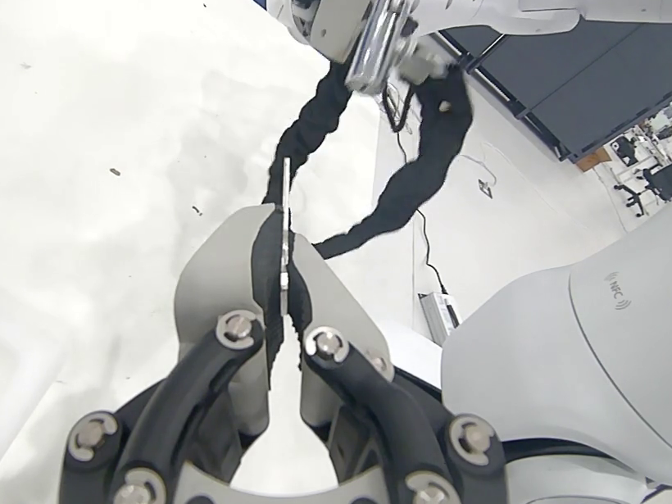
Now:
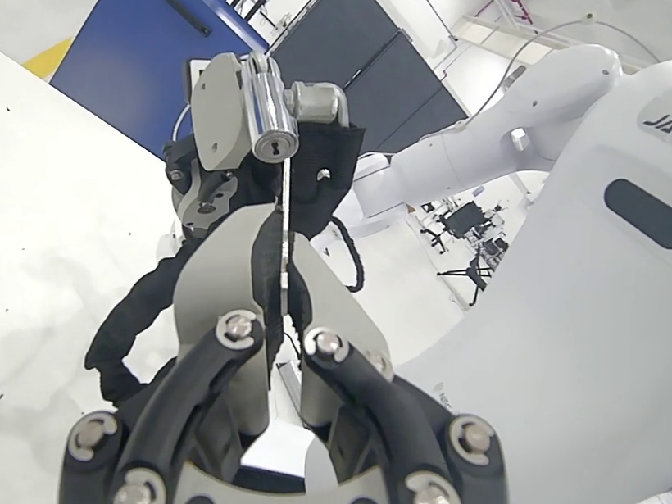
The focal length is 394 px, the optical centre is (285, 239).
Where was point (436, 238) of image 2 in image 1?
[631, 198]
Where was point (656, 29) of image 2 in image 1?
out of view
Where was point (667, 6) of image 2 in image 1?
out of view
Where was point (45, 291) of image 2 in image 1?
[231, 151]
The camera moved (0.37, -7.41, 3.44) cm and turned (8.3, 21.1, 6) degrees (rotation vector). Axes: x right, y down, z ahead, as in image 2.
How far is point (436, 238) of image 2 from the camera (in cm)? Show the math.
In image 1: (631, 198)
Lens distortion: too large to triangulate
Depth by eye ~ 612.5 cm
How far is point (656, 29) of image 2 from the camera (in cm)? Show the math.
In image 1: out of view, so can't triangulate
Depth by eye ~ 414.6 cm
